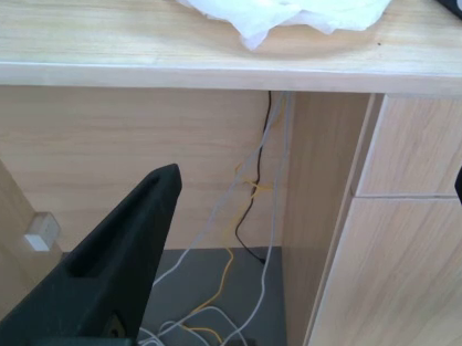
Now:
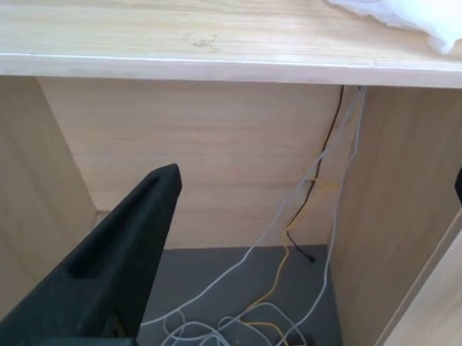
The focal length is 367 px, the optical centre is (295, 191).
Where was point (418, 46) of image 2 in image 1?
[228, 42]
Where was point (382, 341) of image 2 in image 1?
out of view
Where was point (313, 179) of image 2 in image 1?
[255, 180]
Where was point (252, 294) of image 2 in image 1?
[198, 298]
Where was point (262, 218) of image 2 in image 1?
[209, 219]
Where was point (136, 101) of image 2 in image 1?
[55, 99]
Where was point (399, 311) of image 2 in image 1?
[312, 322]
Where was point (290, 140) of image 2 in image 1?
[225, 140]
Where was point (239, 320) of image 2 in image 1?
[181, 324]
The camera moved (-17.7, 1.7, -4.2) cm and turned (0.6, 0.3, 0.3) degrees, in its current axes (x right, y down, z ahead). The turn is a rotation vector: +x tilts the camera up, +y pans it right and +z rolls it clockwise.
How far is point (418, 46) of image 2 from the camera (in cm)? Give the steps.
In image 1: (228, 42)
Lens distortion: small
Corrected for the turn = (228, 42) rotated by (-0.6, -0.3, -0.3) degrees = (226, 47)
Shift in x = 226 - 418 = -192 px
Pixels from centre = 226 - 295 = -69 px
Depth = (focal length * move right - pixels from centre * move ahead) / shift = (367 * (-17.7) - (-69) * (-4.2)) / (-192) = (-6495.9 - 289.8) / (-192) = -6785.7 / (-192) = 35.3 cm
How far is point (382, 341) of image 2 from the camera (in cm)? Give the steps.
In image 1: out of view, so can't triangulate
Depth: about 81.8 cm
